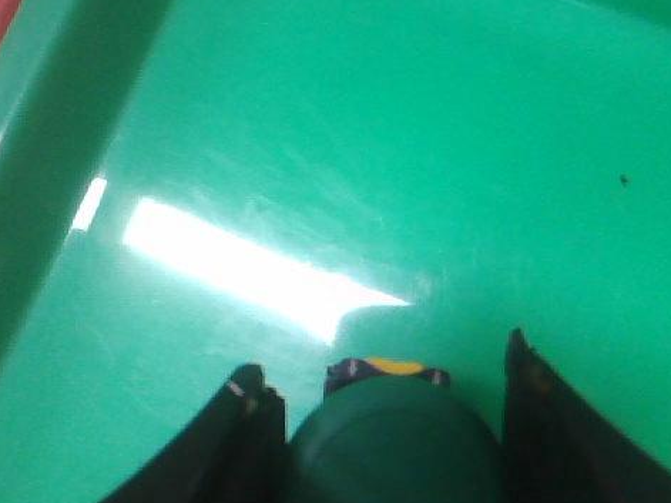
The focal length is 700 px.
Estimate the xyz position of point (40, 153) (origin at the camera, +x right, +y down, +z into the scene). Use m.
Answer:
(-0.079, -0.027, 0.195)

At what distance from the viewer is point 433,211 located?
205mm

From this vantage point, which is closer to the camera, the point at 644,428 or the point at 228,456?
the point at 228,456

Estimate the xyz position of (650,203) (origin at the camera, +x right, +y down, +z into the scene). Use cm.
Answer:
(9.1, -1.4, 19.9)

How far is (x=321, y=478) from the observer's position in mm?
83

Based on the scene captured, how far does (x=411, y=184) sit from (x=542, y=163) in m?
0.039

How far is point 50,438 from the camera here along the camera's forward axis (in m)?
0.203

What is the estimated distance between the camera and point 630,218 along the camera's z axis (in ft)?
0.653

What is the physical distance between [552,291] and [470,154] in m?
0.046

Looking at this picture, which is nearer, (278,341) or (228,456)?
(228,456)

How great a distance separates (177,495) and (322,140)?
0.148 metres

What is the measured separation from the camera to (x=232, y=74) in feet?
0.704

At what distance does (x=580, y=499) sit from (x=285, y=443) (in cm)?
3.5

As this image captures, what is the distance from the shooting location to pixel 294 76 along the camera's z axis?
214mm

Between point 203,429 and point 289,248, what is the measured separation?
0.121 meters

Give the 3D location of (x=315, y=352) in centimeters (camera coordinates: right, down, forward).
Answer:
(-0.6, 2.9, 20.2)

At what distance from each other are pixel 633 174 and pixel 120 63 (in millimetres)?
153

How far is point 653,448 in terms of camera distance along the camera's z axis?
19.1cm

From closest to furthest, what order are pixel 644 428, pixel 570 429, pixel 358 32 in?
1. pixel 570 429
2. pixel 644 428
3. pixel 358 32

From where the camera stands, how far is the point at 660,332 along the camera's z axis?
0.195m

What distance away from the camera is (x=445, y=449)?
0.324 feet

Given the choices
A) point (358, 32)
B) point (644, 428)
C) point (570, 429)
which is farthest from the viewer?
point (358, 32)

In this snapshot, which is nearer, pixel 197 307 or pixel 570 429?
pixel 570 429
